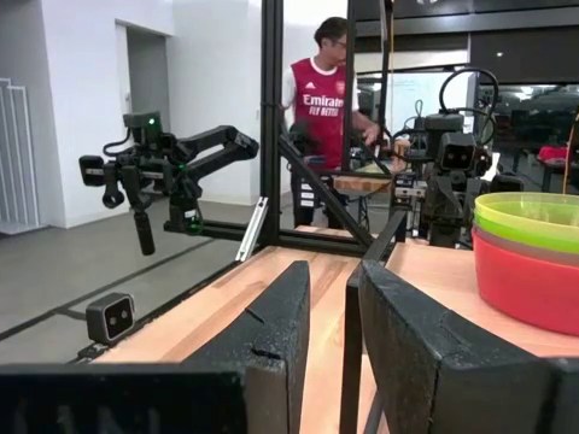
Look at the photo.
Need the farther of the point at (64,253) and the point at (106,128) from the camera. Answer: point at (106,128)
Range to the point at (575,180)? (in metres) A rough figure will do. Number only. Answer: 4.2
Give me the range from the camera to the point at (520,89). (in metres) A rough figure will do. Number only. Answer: 4.2
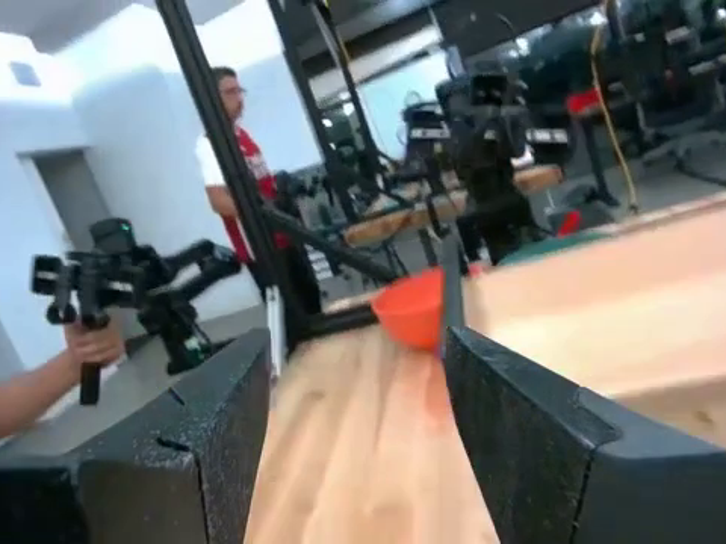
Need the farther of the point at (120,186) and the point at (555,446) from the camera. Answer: point at (120,186)
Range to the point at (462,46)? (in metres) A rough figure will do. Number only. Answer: 4.4
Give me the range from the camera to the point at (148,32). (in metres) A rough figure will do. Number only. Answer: 4.4
